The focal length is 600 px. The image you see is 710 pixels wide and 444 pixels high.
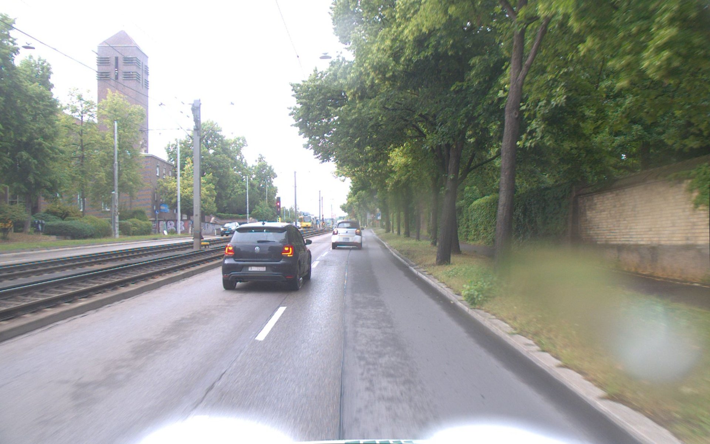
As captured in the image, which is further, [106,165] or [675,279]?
[106,165]

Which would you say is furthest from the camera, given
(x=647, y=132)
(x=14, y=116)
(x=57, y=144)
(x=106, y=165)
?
(x=106, y=165)

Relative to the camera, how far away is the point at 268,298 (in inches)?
466

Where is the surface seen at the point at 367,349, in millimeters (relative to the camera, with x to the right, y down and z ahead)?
(78, 1505, 7206)

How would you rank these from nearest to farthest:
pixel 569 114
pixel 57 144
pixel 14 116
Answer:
1. pixel 569 114
2. pixel 14 116
3. pixel 57 144

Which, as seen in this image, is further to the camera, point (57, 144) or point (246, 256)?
point (57, 144)

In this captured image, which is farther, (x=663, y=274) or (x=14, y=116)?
(x=14, y=116)

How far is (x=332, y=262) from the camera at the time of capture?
22.0m

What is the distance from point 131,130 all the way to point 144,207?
12.7 m

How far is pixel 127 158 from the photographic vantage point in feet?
216

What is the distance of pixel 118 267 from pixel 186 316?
36.0 feet

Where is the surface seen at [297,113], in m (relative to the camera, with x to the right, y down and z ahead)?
(-2.38, -3.73, 22.33)

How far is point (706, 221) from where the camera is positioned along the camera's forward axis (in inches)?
525

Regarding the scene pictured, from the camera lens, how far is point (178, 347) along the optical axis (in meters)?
7.16

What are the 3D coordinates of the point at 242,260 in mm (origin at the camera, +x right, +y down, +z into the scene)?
(-2342, 799, 11850)

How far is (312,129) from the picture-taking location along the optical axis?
2218cm

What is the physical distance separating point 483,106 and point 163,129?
19.7 metres

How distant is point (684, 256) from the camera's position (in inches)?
557

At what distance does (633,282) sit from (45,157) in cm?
4343

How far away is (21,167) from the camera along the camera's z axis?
4480 centimetres

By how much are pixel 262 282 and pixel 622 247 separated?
10.9 meters

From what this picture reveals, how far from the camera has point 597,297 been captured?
991cm

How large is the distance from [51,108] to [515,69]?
43.1m
